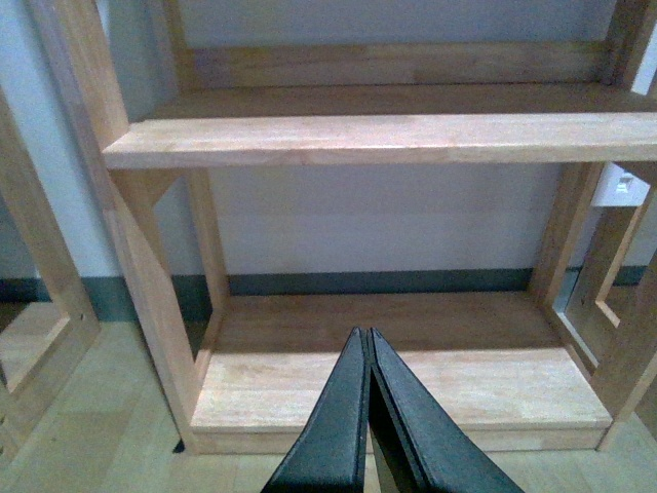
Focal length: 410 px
Does pixel <37, 250> appear deeper in the image than pixel <412, 377>? Return a boolean. true
what depth is pixel <47, 230> at It's about 28.8 inches away.
How far does the camera sit from pixel <170, 25>? Maybe 22.0 inches.
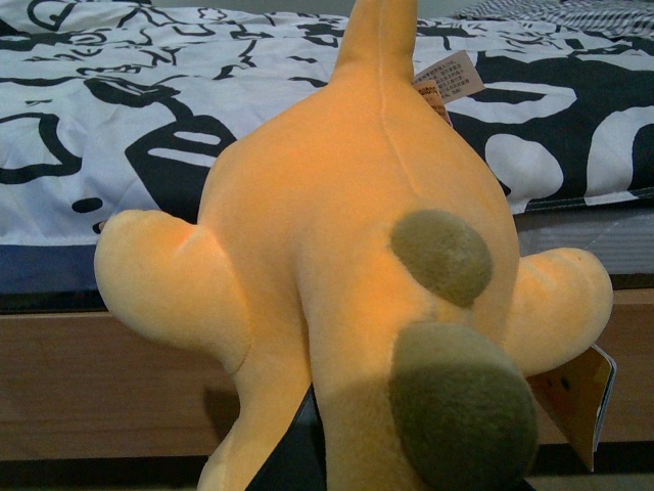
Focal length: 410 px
Does pixel <365, 169> appear deeper in the image than pixel <375, 280>? Return a boolean. true
what depth is pixel <264, 20> at It's about 36.8 inches away.
How far does the camera sit from pixel <200, 323>? Maybe 4.5 inches.
